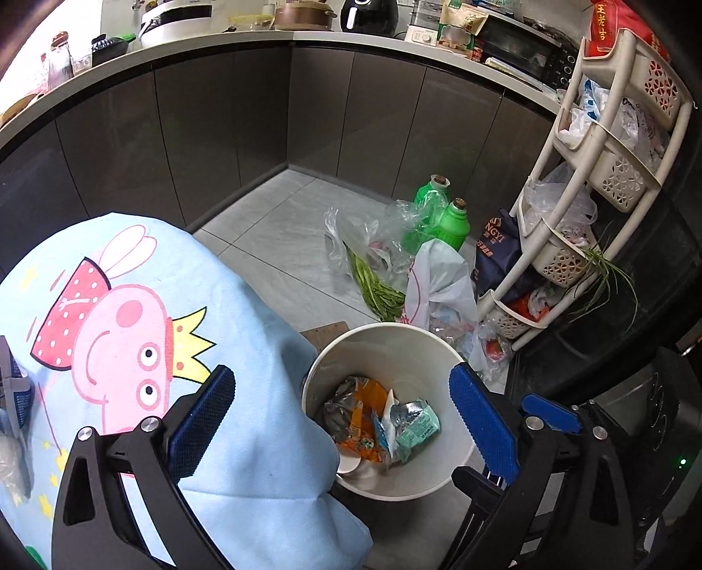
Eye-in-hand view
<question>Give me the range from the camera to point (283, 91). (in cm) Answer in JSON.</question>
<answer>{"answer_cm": 97.6}</answer>
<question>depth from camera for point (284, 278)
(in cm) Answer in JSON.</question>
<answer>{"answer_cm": 92.6}</answer>
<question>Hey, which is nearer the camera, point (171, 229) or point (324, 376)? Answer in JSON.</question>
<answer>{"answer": "point (171, 229)"}</answer>
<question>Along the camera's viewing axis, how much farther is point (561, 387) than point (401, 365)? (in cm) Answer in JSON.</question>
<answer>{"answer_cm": 13.4}</answer>
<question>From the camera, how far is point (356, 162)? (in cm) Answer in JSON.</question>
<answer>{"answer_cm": 116.0}</answer>
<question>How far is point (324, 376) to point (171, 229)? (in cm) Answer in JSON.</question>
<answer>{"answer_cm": 24.7}</answer>
